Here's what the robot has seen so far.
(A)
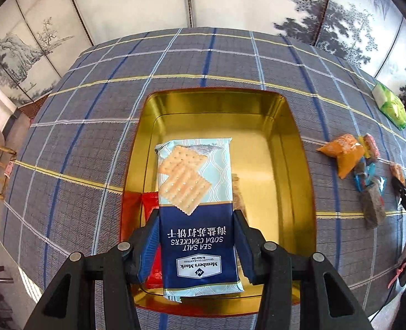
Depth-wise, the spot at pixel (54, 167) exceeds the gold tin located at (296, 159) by 4.2 centimeters.
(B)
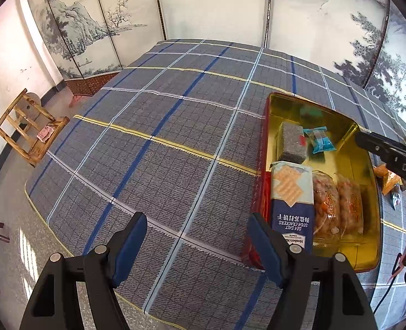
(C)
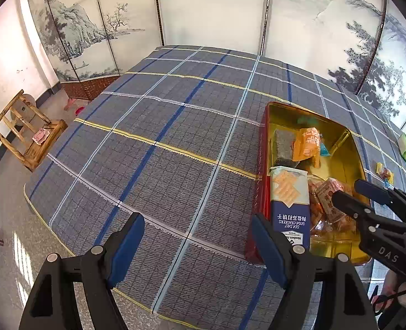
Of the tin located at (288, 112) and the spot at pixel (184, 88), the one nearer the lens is the tin located at (288, 112).
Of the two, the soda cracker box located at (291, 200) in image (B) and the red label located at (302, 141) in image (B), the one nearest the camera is the soda cracker box.
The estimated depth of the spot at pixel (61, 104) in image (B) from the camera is 157.7 centimeters.
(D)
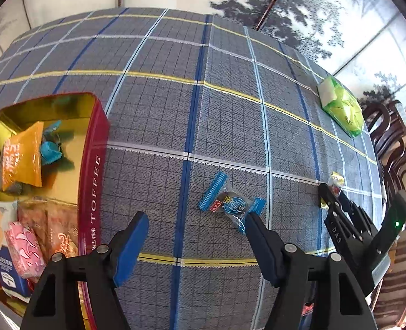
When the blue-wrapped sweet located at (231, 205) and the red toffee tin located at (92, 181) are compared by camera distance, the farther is the blue-wrapped sweet.
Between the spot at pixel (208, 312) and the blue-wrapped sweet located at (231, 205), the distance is 12.5 centimeters.
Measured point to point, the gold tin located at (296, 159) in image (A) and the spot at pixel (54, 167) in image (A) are 36.4 centimeters apart.
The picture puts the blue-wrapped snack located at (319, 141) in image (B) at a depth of 21.1 centimeters.
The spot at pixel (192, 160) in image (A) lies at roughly 11.9 centimeters from the camera.
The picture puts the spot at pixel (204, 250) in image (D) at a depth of 15.7 centimeters.
